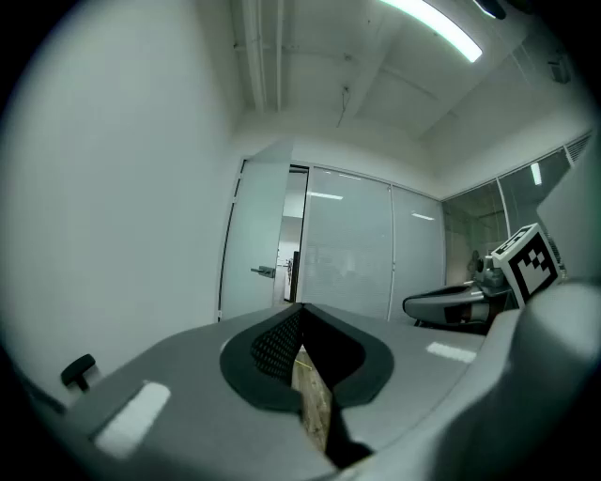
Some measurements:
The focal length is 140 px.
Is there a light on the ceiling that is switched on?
Yes, a bright elongated light is glowing on the ceiling.
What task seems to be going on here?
No clear task can be made out, as the gripper isn't visibly handling any recognizable object.
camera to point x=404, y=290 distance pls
about 1.61 m
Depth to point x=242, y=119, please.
about 1.67 m
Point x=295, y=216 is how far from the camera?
about 1.62 m
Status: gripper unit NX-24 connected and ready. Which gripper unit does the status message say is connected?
Unit NX-24.
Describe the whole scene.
A wide fisheye view looks past a grey and black gripper into a white-walled room with glass panels and a partly open door. A bright light runs along the ceiling, and on the right there is another device beside a white box-like piece with a black-and-white square pattern.
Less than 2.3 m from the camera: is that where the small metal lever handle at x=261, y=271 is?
yep
